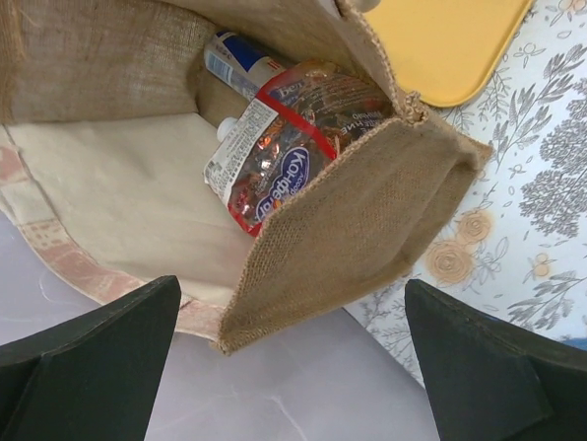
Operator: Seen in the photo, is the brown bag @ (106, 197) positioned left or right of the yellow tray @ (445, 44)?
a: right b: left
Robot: b
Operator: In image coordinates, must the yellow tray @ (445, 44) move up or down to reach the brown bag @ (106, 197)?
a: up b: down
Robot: b
